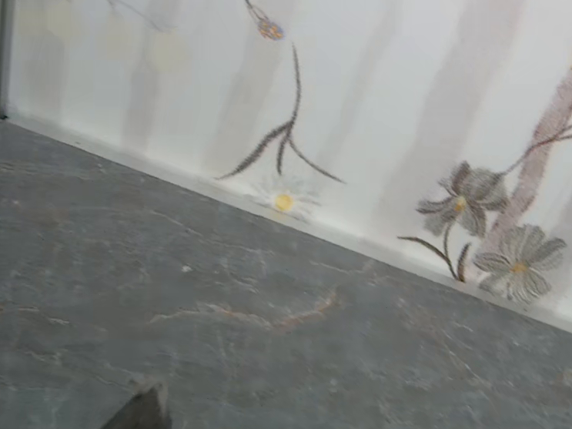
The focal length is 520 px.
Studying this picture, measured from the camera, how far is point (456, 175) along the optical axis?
0.547 meters

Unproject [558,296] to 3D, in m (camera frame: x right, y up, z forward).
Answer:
(0.336, -0.094, 0.607)

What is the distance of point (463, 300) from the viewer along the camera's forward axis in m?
0.560

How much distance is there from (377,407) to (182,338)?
0.164 metres

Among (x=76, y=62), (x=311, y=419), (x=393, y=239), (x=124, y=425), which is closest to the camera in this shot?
(x=124, y=425)

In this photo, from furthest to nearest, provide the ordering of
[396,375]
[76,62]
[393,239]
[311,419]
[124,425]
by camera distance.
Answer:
1. [393,239]
2. [76,62]
3. [396,375]
4. [311,419]
5. [124,425]

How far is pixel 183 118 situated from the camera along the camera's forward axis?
1.859ft

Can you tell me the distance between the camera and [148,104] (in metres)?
0.564

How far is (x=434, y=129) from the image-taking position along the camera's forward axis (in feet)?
1.717

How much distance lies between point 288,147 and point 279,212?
0.075 metres

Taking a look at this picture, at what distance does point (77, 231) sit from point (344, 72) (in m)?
0.273

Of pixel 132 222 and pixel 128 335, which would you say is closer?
pixel 128 335

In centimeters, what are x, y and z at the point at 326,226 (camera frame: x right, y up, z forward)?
(5.2, -1.0, 60.7)

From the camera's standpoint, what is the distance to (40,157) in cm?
53.6

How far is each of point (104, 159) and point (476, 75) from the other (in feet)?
1.260

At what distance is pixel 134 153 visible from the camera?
59.9cm

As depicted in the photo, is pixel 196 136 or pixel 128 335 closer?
pixel 128 335

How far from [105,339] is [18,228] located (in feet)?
0.403

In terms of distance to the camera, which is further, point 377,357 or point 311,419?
point 377,357

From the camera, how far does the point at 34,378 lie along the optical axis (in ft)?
1.295

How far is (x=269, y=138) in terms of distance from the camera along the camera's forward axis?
0.563 m

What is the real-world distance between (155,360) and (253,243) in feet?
0.483

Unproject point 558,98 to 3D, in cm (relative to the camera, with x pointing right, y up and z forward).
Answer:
(28.0, 10.9, 47.9)
